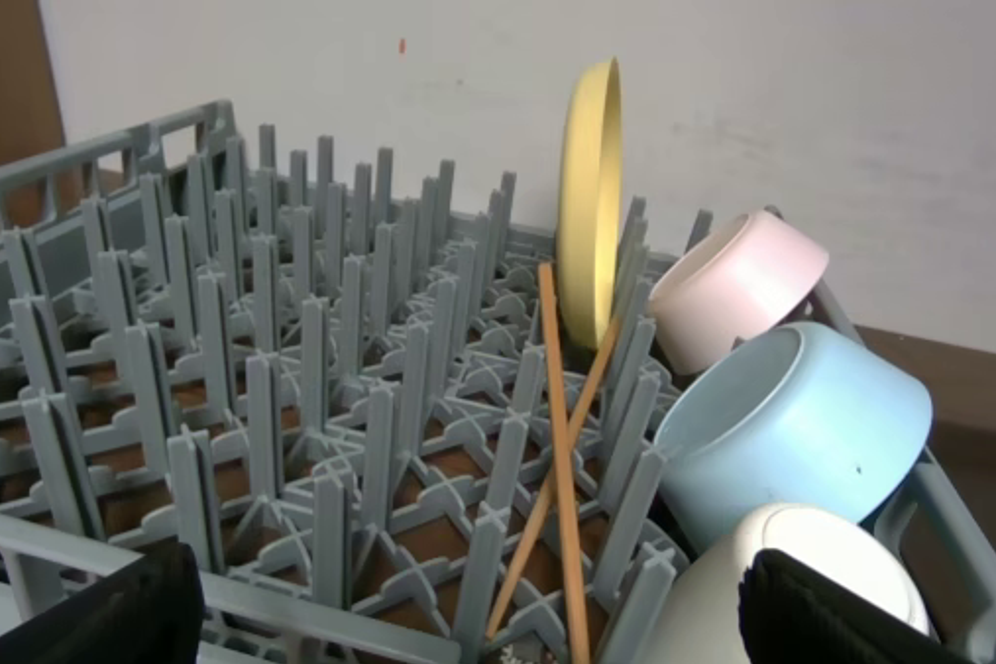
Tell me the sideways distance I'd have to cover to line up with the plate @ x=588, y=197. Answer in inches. Right: 2.3 inches
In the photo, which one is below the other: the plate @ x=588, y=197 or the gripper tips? The gripper tips
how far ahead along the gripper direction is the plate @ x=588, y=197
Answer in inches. About 10.4 inches
